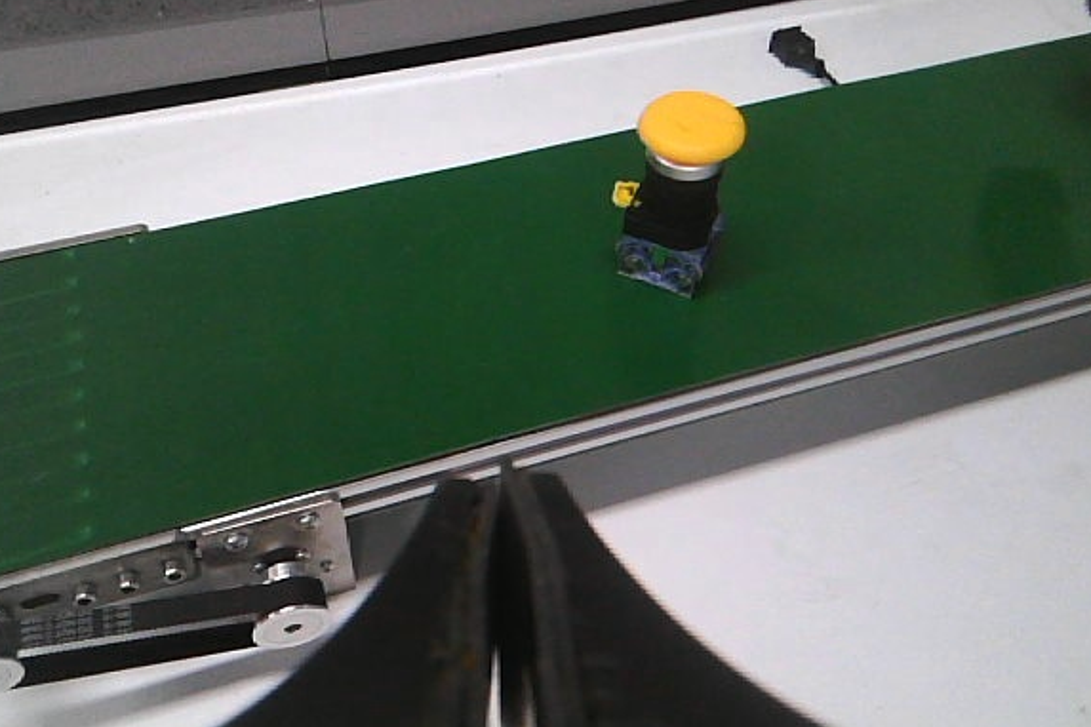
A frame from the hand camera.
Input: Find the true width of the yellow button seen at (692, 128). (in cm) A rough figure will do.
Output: around 4 cm
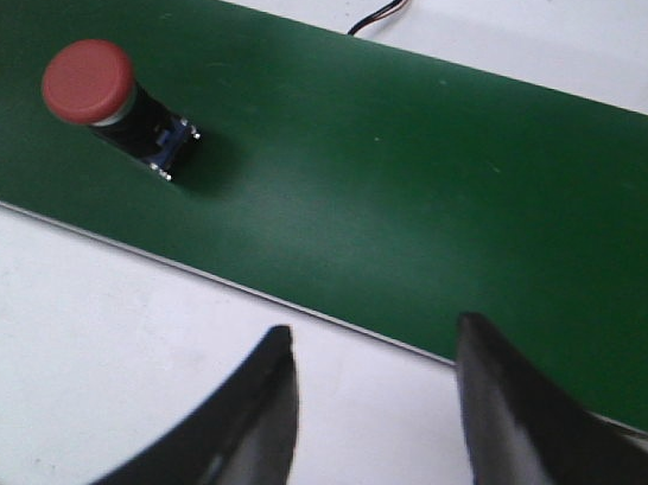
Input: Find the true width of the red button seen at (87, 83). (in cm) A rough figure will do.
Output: around 4 cm
